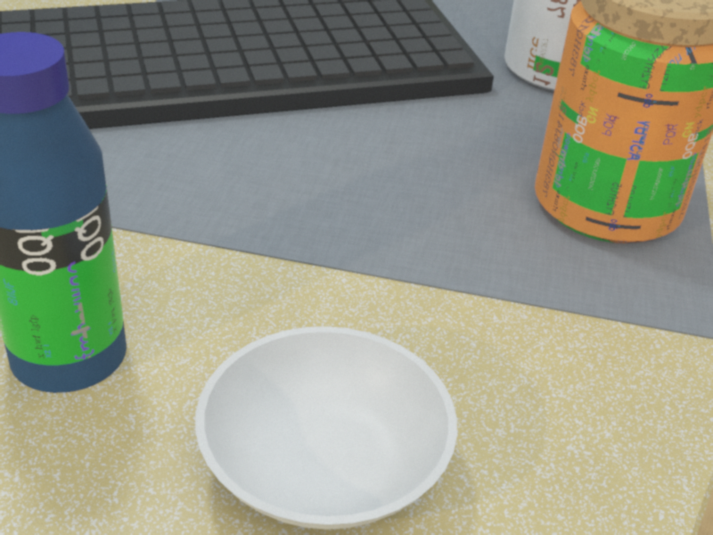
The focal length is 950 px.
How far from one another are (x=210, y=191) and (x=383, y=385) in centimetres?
16.1

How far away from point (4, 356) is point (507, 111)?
31.1cm

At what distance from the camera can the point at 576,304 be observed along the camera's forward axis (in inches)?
16.53

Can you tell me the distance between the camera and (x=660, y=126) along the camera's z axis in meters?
0.41

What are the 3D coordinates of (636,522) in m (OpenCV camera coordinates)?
(0.098, 0.089, 0.332)

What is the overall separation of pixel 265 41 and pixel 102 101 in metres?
0.11

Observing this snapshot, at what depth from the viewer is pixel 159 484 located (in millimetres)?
333

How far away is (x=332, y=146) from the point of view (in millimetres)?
510

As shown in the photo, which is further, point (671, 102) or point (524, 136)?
point (524, 136)

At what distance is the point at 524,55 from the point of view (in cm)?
56.6

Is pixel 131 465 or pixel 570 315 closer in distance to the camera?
pixel 131 465

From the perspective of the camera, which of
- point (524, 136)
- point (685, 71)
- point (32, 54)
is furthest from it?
point (524, 136)

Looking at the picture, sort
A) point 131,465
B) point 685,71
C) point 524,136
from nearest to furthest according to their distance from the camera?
point 131,465, point 685,71, point 524,136

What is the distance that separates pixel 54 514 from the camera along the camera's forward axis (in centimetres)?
32.1

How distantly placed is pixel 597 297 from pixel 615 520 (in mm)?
120

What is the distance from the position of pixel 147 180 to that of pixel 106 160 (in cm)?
2.9

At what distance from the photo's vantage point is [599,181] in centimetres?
43.3

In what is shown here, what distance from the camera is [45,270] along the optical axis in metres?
0.33

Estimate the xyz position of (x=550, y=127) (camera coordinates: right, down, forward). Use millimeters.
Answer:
(92, -66, 451)

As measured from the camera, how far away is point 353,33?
22.82 inches

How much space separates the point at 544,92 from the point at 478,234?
155 mm

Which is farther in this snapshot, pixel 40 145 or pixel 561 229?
pixel 561 229

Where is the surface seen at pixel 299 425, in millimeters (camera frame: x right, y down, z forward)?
(-21, 58, 352)
